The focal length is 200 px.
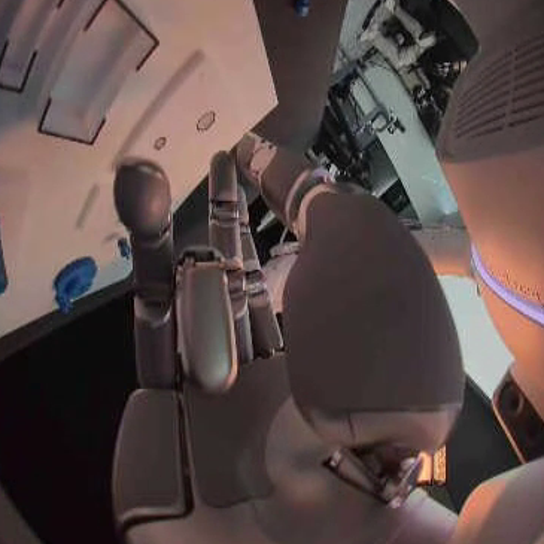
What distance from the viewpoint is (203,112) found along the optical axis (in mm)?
164

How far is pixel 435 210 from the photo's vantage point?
217.7 centimetres

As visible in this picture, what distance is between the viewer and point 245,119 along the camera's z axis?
234 mm

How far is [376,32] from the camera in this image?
51.48 inches

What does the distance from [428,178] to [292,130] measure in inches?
110.00

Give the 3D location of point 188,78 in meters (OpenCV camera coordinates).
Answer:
(-0.068, -0.117, 0.119)

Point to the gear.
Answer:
[75,282]

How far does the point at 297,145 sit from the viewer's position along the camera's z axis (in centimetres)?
51.1

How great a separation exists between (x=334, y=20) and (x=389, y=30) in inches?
97.34

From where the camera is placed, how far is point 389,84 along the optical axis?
1889 mm

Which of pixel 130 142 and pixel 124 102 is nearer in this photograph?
pixel 124 102

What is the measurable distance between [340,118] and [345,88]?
0.954 metres

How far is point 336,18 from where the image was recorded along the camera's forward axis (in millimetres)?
150

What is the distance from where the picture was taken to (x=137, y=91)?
9.9cm

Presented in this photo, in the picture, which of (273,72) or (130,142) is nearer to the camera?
(130,142)

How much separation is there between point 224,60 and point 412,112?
3.024 meters

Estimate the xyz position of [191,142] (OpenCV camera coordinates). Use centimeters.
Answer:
(-8.9, -10.9, 18.9)

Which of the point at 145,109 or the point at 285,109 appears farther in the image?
the point at 285,109
